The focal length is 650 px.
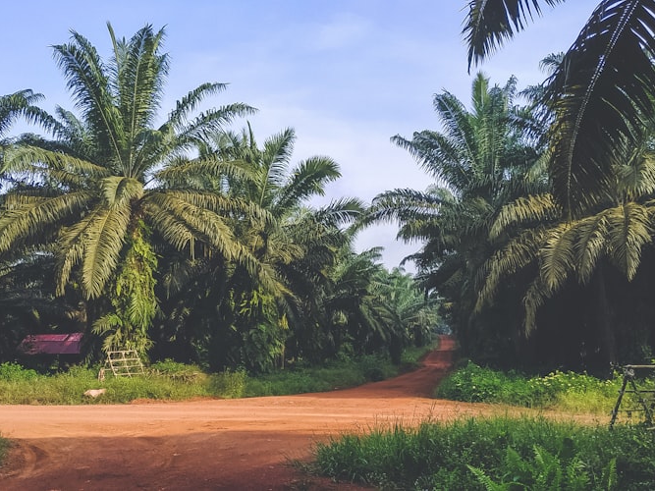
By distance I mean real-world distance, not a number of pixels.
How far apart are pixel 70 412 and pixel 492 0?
11841 mm

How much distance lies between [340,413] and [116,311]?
8.49 m

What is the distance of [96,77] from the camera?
18033 mm

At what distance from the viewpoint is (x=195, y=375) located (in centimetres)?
1946

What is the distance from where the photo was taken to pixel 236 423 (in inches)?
457

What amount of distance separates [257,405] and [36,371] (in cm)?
821

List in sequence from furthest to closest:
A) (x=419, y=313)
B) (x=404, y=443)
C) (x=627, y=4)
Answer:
(x=419, y=313) > (x=404, y=443) > (x=627, y=4)

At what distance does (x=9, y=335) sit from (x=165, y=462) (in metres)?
21.2

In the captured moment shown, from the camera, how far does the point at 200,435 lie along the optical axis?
965 cm

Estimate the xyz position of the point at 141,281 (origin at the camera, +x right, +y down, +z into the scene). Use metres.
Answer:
(-5.55, 1.07, 19.21)

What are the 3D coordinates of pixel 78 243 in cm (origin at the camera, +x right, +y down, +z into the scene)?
(-661, -6, 1698)

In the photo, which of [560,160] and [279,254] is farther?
[279,254]

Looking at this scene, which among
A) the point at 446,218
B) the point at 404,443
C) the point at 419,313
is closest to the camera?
the point at 404,443

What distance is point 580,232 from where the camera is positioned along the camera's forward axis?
16985mm

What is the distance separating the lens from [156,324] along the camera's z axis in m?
26.0

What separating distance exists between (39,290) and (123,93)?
11.3m

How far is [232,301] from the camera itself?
22.4 metres

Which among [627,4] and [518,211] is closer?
[627,4]

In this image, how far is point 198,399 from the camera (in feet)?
58.8

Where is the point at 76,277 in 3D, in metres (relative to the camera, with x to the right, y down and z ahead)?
(-7.40, 0.94, 18.85)

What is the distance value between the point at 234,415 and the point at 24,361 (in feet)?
49.8

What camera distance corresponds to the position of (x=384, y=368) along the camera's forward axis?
34.4 meters
